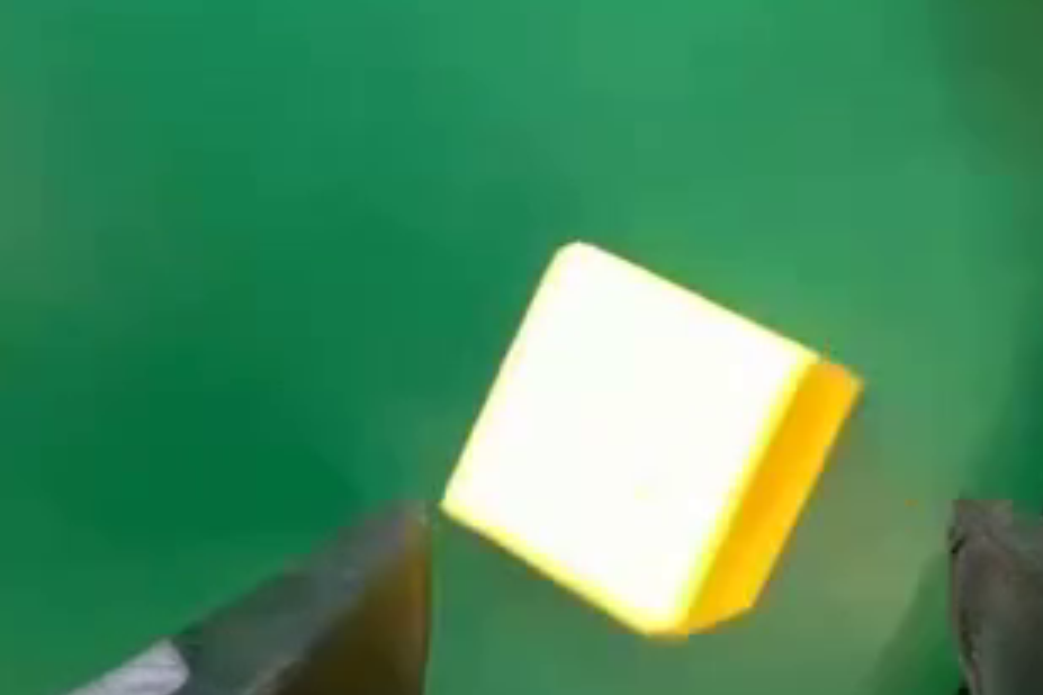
<question>Measured side to side, is the yellow block larger than 0.02 m?
1: No
2: Yes</question>
<answer>2</answer>
